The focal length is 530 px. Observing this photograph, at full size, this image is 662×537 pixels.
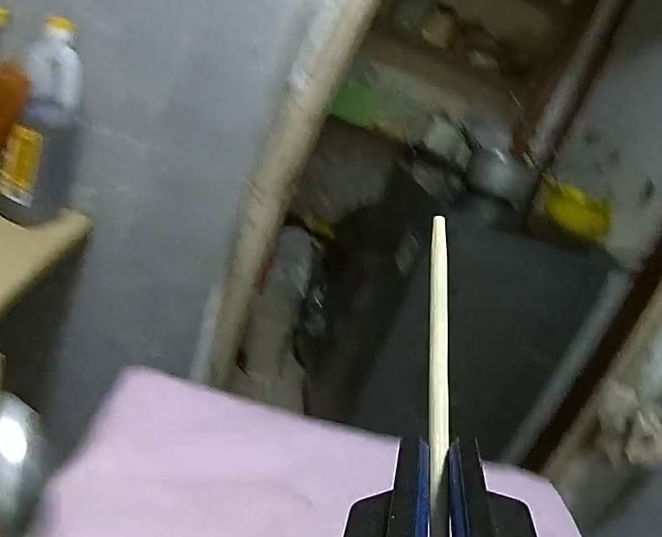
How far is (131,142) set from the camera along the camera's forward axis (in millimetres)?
670

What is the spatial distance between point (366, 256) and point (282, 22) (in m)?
0.980

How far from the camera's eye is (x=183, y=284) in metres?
0.751

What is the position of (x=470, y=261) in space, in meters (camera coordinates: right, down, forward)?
(0.302, -0.017, 1.130)

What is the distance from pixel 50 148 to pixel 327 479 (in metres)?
0.499

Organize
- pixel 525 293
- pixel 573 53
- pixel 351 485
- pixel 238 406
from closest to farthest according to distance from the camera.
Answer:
pixel 351 485 → pixel 238 406 → pixel 525 293 → pixel 573 53

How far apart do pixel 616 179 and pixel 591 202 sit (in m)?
0.209

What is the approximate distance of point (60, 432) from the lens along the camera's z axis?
835mm

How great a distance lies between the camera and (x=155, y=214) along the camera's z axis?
2.330 feet

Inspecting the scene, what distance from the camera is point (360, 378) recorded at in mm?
1303

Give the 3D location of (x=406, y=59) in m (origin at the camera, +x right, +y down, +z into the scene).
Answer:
(0.257, -0.794, 1.891)

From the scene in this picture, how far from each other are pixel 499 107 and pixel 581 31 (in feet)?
1.489

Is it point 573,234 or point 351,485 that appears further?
point 573,234

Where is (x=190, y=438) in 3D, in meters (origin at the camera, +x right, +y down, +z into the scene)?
(-0.116, 0.132, 0.402)

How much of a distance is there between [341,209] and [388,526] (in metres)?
1.910

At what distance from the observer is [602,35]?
1.643 meters

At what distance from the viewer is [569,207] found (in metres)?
1.251

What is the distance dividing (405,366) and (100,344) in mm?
716

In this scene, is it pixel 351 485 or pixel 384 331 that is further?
pixel 384 331

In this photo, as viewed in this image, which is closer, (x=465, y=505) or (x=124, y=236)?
(x=465, y=505)

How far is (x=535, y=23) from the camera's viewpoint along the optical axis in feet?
6.025

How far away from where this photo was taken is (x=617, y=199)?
4.338ft

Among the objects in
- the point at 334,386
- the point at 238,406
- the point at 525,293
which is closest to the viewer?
the point at 238,406
